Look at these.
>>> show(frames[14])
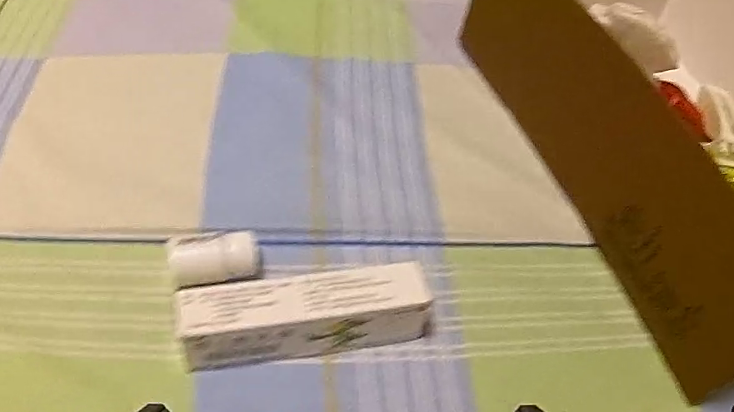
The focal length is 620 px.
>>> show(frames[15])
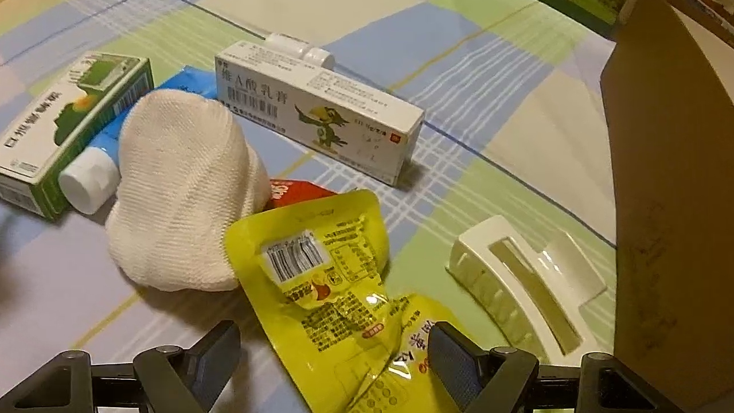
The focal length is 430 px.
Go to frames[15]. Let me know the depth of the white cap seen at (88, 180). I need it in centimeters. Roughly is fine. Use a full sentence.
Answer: The z-distance from the camera to the white cap seen at (88, 180) is 18 cm.
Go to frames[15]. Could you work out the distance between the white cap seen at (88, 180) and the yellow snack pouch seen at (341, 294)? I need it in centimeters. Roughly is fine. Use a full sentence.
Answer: The white cap seen at (88, 180) and the yellow snack pouch seen at (341, 294) sit about 13 cm from each other.
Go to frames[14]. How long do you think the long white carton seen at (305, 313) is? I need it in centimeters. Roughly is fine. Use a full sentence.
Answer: Based on the photo, the length of the long white carton seen at (305, 313) is estimated at 12 cm.
